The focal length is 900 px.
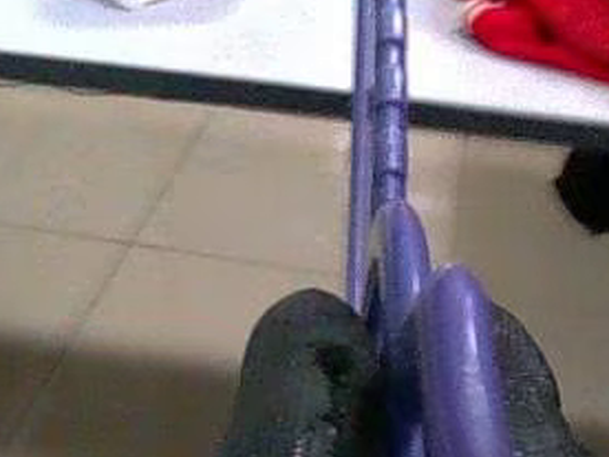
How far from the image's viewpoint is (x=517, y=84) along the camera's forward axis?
430 millimetres

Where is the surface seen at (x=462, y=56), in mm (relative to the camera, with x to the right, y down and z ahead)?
(80, -87, 457)

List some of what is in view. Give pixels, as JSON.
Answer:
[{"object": "purple hanger", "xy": [378, 14]}]

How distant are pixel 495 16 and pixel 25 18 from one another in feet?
0.808

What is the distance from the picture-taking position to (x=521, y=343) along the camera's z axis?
0.243ft

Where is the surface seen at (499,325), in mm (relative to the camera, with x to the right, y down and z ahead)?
(16, 8, 74)

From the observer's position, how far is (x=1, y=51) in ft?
1.444

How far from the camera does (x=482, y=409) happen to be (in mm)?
64

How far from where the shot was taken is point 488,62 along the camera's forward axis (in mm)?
453

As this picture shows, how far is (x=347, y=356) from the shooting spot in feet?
0.249

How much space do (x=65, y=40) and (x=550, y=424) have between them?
0.425 meters

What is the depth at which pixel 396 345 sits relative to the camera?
0.282 feet

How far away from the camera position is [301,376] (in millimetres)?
73
